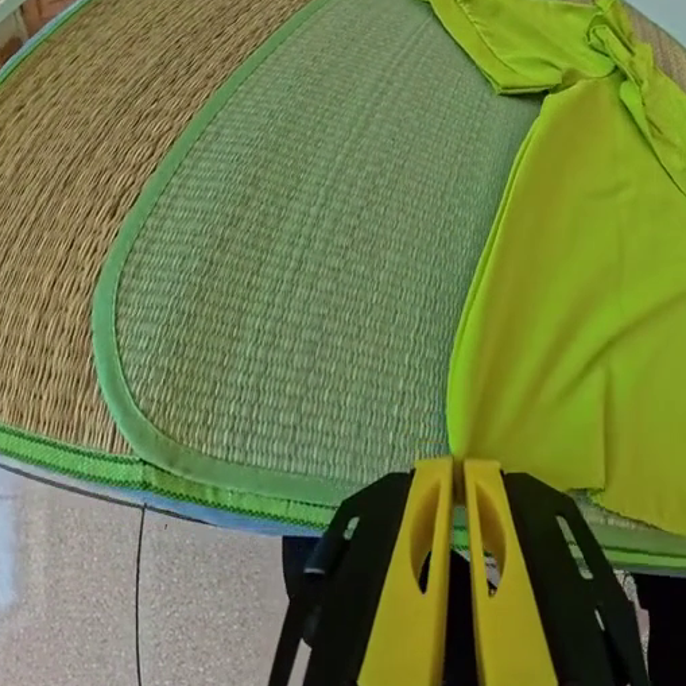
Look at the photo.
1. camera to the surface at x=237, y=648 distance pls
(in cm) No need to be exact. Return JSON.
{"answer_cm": 62}
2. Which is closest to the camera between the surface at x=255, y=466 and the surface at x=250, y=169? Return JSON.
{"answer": "surface at x=255, y=466"}
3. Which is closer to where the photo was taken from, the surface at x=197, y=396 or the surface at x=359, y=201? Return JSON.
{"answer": "surface at x=197, y=396"}
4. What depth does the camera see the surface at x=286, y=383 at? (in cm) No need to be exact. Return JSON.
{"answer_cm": 20}
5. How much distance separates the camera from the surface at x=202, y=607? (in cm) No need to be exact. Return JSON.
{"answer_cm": 64}
